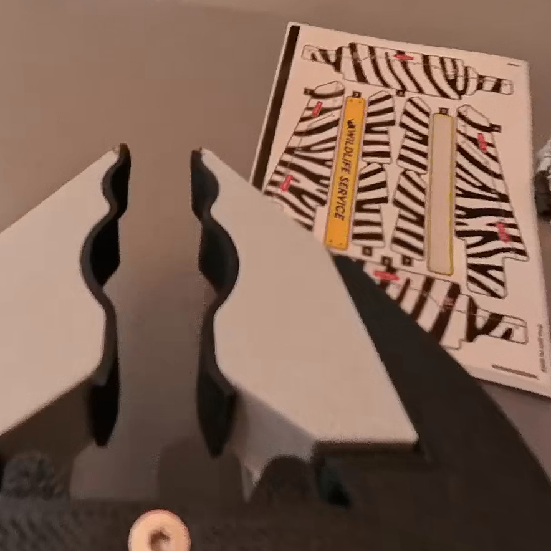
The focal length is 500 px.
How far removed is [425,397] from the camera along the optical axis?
78mm

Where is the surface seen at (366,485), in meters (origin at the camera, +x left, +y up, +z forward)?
(-0.009, -0.024, 0.067)

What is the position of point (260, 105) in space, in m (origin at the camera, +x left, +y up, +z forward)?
(0.008, 0.074, 0.212)

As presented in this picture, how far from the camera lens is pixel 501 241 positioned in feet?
0.674

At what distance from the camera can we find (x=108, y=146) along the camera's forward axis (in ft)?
0.628

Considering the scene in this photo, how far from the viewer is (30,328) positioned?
0.241 feet

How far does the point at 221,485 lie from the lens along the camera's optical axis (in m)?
0.158

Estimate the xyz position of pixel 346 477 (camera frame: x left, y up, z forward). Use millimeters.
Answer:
(-7, -23, 68)

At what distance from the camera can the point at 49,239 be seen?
0.089 meters

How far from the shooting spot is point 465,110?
0.745 ft

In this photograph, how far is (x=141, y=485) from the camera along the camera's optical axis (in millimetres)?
153

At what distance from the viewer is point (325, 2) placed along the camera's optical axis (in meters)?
0.242

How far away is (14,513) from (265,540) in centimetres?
2.6
